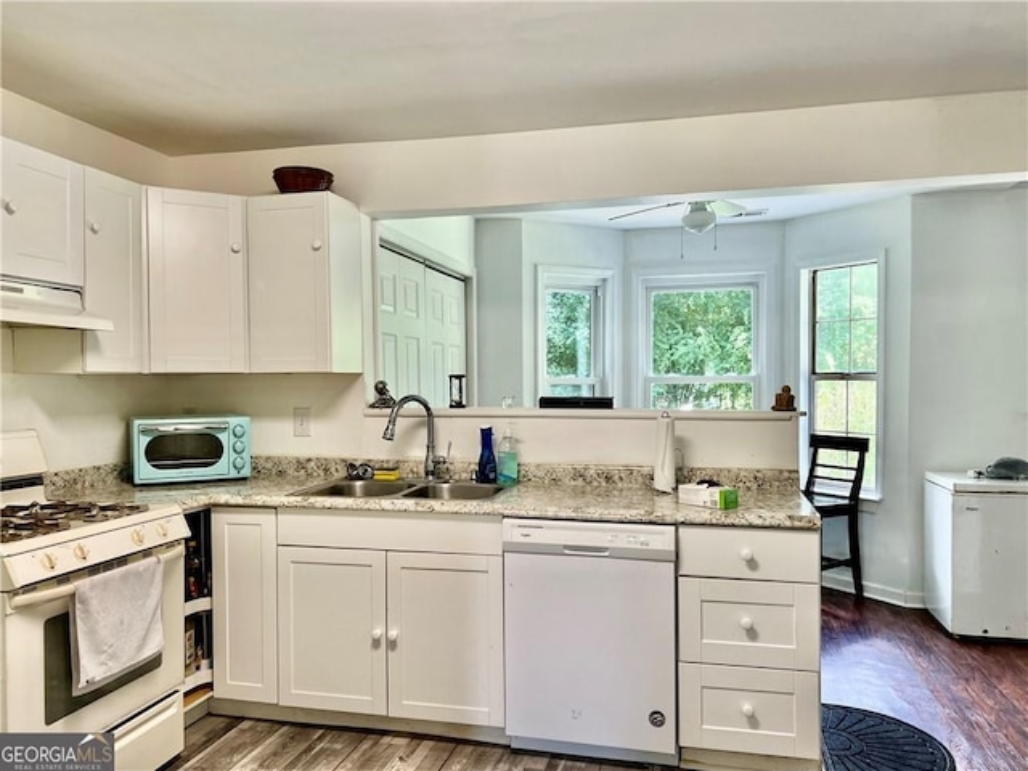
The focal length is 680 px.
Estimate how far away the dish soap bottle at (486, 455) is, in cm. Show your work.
Endpoints: (486, 426), (486, 483)
Actual size: about 24.1 cm
Apparent size = 483 - 426 = 57 px
Distance from the camera = focal length * actual size / apparent size = 680 * 24.1 / 57 = 287.5 cm
